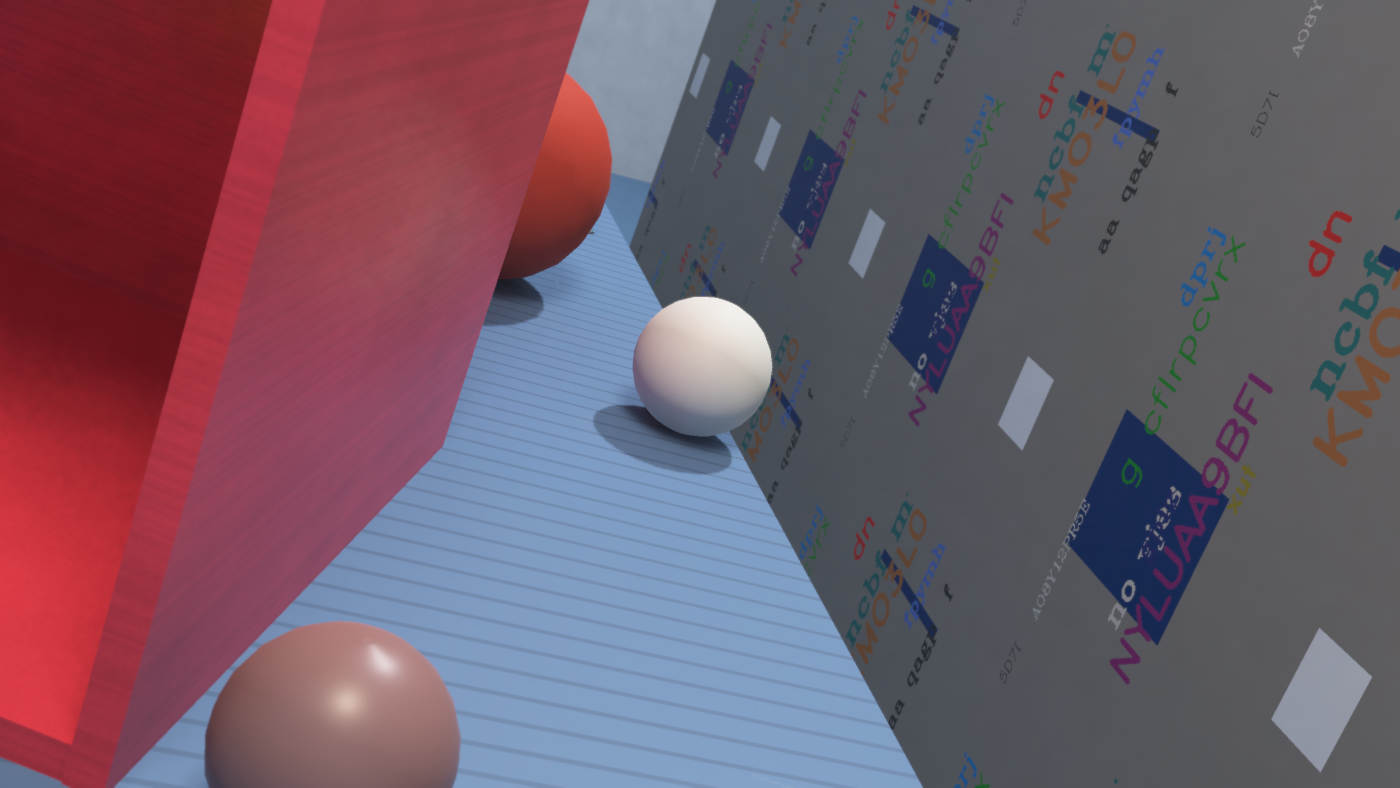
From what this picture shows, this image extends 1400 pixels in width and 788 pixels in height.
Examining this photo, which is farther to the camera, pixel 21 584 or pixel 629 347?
pixel 629 347

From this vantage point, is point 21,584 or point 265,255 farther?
point 21,584

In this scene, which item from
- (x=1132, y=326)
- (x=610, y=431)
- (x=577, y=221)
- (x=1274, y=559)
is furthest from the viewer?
(x=1132, y=326)

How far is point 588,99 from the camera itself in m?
0.532

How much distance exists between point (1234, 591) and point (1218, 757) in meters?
0.071

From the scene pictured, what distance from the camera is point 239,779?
0.733ft

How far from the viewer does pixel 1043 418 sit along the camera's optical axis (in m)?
0.901

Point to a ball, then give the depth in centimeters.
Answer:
(702, 366), 45.2 centimeters

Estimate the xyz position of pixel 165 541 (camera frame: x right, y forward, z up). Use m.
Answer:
(-0.073, 0.226, -0.020)

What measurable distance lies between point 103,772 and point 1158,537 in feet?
2.018

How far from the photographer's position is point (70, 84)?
0.392m

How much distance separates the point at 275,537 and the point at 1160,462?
58.6 centimetres

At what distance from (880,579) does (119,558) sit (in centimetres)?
78.6

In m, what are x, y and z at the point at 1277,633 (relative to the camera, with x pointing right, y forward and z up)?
(0.238, 0.680, -0.099)

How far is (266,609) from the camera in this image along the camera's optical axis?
0.292 meters

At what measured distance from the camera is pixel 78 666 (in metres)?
0.256

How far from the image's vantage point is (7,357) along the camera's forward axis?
35.0 cm

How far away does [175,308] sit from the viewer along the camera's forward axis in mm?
404
